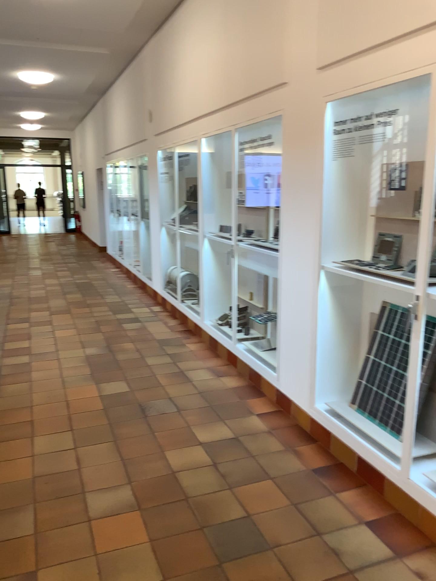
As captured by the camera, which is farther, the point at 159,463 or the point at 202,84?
the point at 202,84

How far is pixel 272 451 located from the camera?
301 centimetres

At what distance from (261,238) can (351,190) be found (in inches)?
55.9

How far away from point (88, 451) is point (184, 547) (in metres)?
1.04

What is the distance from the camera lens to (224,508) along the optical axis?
248 centimetres

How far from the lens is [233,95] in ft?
12.8

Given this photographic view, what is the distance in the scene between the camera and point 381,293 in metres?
2.95

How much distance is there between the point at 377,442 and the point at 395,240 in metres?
1.16

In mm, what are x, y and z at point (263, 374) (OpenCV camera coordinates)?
(378, 739, 3938)

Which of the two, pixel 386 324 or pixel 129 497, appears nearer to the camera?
pixel 129 497

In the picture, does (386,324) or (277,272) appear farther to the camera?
(277,272)

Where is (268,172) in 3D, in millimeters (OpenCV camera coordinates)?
(474, -1042, 4496)

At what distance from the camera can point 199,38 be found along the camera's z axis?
4.52m

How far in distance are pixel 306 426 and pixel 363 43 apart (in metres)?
2.34

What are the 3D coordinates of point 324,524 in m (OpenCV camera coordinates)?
(0.53, 1.18, 2.37)

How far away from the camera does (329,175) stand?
3.04 m

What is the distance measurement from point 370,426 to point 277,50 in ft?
8.17

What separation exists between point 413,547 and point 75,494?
1.70 metres

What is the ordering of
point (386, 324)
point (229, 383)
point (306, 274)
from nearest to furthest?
point (386, 324)
point (306, 274)
point (229, 383)

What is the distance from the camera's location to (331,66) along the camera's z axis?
2678mm

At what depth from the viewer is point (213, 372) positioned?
4.30 m

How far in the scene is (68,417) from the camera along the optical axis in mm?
3443

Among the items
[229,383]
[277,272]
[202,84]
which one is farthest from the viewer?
[202,84]
